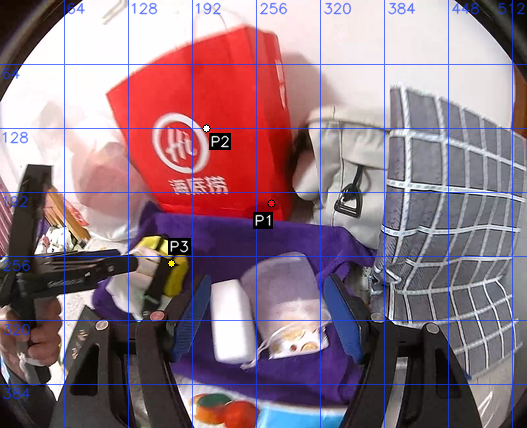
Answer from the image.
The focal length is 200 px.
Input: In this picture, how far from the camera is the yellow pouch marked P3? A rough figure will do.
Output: about 25 centimeters
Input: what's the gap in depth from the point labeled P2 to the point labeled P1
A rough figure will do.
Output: about 6 centimeters
